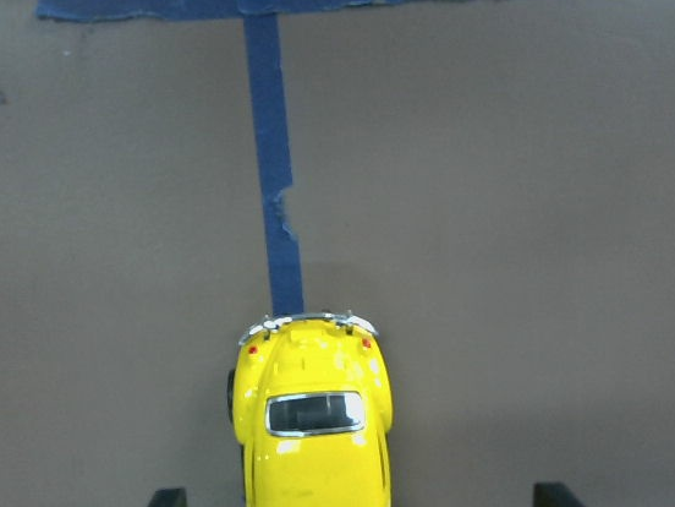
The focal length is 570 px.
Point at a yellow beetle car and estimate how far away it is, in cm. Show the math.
Pixel: (309, 405)
Edges: (242, 454), (386, 448)
Apparent size = √((386 - 242)² + (454 - 448)²) = 144 px
Real size ≈ 4.1 cm
Distance from the camera = focal length × real size / apparent size = 570 × 4.1 / 144 = 16.2 cm
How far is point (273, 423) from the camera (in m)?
0.155
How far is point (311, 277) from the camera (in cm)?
17.8
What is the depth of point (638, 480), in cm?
19.1
